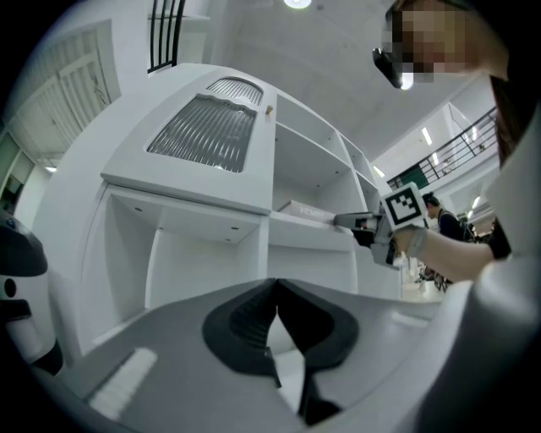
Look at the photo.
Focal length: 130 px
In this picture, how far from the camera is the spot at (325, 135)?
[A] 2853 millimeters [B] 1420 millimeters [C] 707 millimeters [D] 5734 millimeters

C

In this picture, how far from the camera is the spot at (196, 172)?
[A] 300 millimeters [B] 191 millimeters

B

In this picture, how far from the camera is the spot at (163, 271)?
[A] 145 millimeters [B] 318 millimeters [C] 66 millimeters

B

